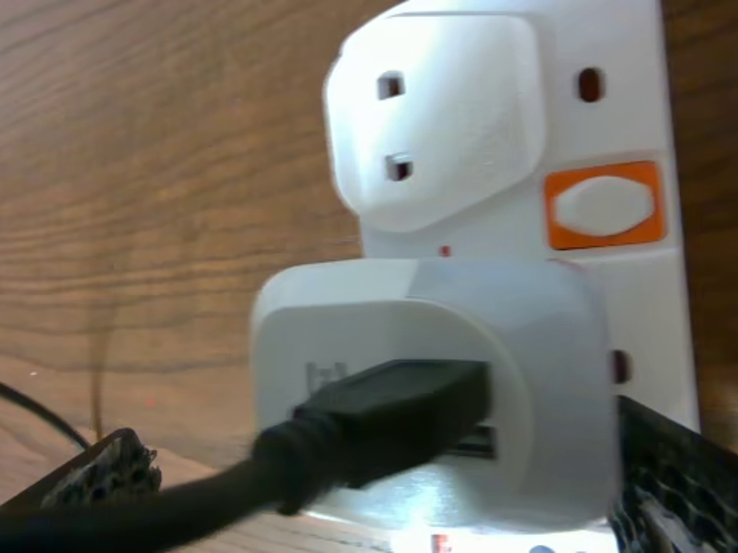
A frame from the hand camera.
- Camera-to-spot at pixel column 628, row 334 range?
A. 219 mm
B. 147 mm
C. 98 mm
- C.
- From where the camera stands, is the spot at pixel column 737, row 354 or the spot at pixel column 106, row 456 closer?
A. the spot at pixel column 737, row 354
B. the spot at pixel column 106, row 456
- B.
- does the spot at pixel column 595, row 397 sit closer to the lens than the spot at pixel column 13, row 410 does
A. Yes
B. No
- A.
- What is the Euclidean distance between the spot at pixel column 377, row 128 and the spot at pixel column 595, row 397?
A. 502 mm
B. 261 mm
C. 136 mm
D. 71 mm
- D.
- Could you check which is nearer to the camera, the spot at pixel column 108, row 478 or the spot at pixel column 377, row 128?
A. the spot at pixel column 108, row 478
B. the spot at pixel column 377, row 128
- A.
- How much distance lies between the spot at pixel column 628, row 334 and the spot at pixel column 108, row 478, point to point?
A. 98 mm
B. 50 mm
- A.
